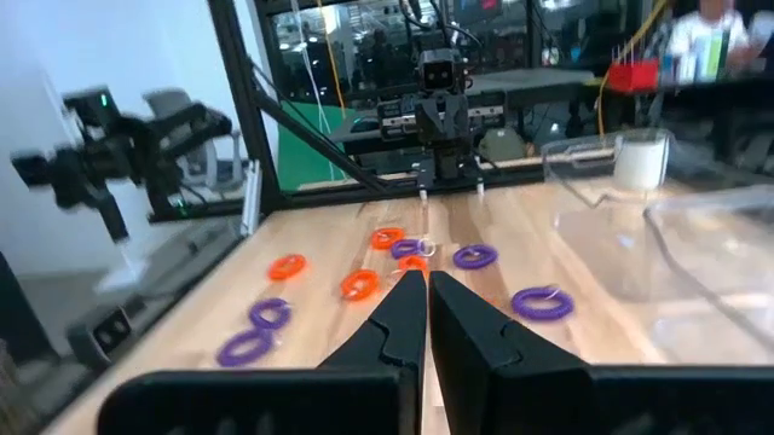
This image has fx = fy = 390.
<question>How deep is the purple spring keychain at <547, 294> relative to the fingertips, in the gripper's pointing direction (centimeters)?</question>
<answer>25.7 centimeters</answer>
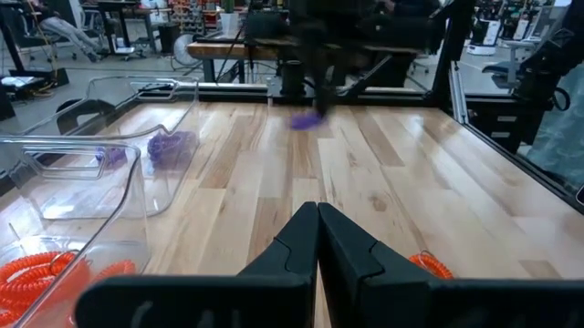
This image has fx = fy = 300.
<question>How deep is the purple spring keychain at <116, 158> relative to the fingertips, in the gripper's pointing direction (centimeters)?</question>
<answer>16.4 centimeters</answer>
